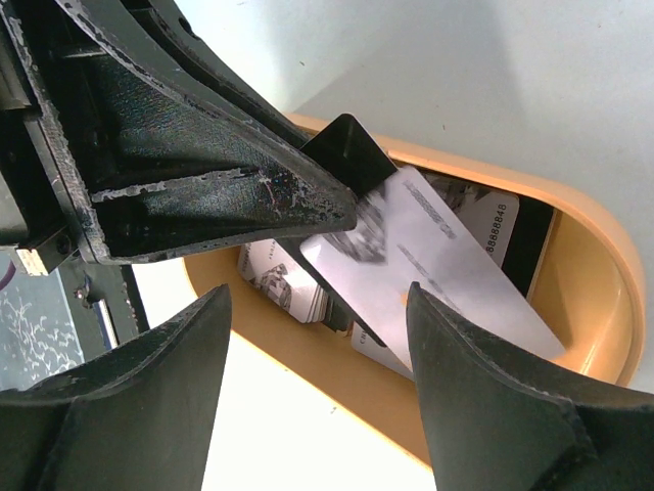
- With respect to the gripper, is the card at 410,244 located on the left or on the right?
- Right
